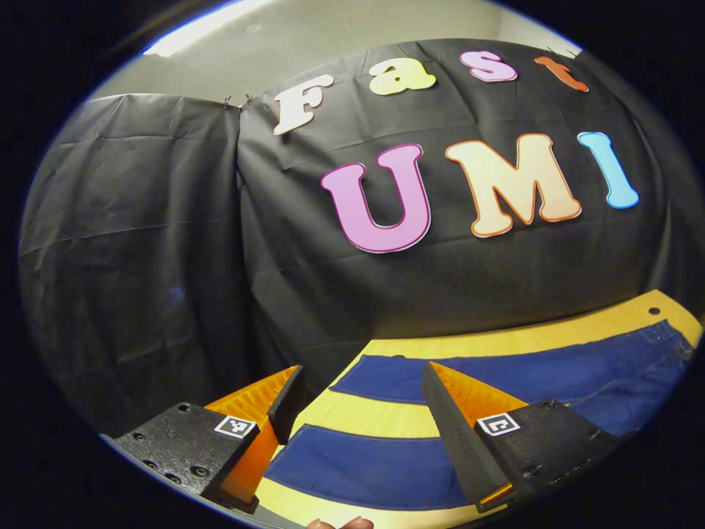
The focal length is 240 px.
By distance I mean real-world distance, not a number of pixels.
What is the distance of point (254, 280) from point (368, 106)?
83.4 cm

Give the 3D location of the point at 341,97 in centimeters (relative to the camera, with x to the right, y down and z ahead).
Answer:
(-4.7, -66.3, 62.3)

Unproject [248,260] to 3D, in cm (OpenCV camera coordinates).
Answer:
(-41.5, -2.0, 87.3)

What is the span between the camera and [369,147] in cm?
63.3

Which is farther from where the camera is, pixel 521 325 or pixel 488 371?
pixel 521 325

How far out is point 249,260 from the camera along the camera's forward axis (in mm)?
872

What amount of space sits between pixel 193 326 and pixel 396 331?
68.5cm

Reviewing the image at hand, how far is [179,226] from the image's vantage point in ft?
2.060

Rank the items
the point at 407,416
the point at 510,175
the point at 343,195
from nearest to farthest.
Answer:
the point at 407,416, the point at 510,175, the point at 343,195

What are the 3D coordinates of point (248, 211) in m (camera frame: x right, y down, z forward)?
(-0.409, -0.237, 0.838)

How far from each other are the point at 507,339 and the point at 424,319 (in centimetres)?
27.4

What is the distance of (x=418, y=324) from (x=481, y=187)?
500mm

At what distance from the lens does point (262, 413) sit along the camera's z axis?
0.079 meters

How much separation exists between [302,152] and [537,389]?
97.9 cm

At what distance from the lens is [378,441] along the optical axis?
29.8cm

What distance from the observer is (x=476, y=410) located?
7.5 cm

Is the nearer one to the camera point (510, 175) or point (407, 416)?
point (407, 416)

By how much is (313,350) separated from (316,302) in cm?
25.0

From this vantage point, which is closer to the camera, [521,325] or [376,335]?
[521,325]

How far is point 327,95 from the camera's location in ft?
2.090

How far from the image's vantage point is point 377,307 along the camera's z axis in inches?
28.83

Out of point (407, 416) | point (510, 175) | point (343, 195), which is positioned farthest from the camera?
point (343, 195)

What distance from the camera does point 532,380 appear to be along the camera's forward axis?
31.0cm
